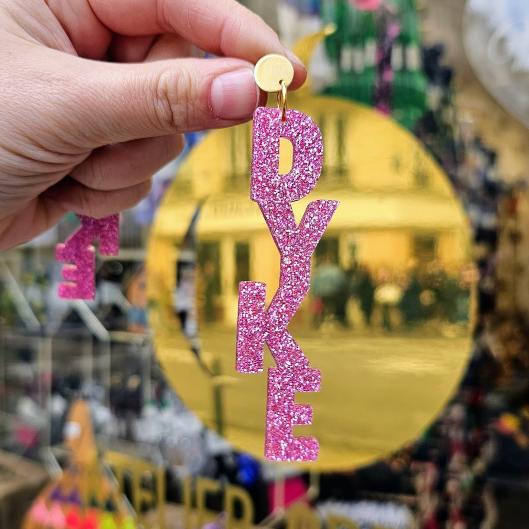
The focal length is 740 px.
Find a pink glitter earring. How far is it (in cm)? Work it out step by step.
Position in the image: (292, 268)
Opposite edges: (283, 59), (283, 458)
Apparent size = 458 − 59 = 399 px
Real size ≈ 10.3 cm
Distance from the camera = focal length × real size ÷ apparent size = 740 × 10.3 ÷ 399 = 19.1 cm
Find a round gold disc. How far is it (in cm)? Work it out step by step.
Position in the image: (273, 72)
Opposite edges: (255, 82), (291, 63)
Apparent size = √((291 − 255)² + (82 − 63)²) = 41 px
Real size ≈ 1.0 cm
Distance from the camera = focal length × real size ÷ apparent size = 740 × 1.0 ÷ 41 = 18.0 cm
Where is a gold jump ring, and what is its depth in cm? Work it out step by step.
Position in the image: (282, 100)
Opposite edges: (282, 79), (283, 121)
Apparent size = √((283 − 282)² + (121 − 79)²) = 42 px
Real size ≈ 1.0 cm
Distance from the camera = focal length × real size ÷ apparent size = 740 × 1.0 ÷ 42 = 17.6 cm
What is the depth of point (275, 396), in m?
0.191
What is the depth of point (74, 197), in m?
0.235
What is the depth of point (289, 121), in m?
0.186
